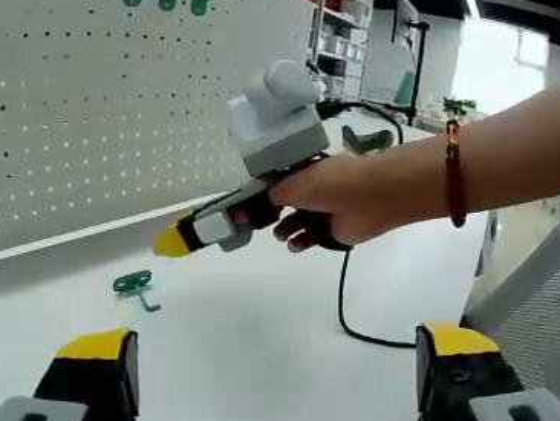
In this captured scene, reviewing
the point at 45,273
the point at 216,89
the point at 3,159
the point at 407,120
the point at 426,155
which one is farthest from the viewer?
the point at 407,120

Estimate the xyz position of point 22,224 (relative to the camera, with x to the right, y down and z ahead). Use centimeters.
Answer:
(-31.0, 2.5, 30.0)

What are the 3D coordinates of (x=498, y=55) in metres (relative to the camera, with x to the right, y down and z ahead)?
(3.631, -2.427, 3.983)

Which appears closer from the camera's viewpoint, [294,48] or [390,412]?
[390,412]

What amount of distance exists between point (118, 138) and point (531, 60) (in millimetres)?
5941

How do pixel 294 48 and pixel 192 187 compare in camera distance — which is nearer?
pixel 192 187

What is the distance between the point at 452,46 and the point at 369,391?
5732 millimetres

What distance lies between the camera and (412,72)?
75.88 inches

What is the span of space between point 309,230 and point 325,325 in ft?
0.361

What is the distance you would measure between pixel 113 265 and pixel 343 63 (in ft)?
14.885

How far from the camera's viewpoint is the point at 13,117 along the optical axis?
250mm

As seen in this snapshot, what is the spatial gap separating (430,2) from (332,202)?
19.080 ft

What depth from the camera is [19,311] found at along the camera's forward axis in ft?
0.763

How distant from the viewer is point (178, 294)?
32.2 centimetres

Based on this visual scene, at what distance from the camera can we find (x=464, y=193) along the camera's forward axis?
18.6cm

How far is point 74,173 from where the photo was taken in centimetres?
33.8

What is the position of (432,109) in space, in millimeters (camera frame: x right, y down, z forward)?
(1755, -1118, 3287)

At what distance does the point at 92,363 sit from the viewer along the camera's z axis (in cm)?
7.8

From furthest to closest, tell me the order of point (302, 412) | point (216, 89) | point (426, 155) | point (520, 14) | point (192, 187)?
point (520, 14)
point (192, 187)
point (216, 89)
point (302, 412)
point (426, 155)

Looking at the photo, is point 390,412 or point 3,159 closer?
point 390,412

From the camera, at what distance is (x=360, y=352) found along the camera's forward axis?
0.282m

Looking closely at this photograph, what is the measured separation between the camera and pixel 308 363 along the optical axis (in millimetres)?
266

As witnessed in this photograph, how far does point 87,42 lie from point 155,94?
120 mm
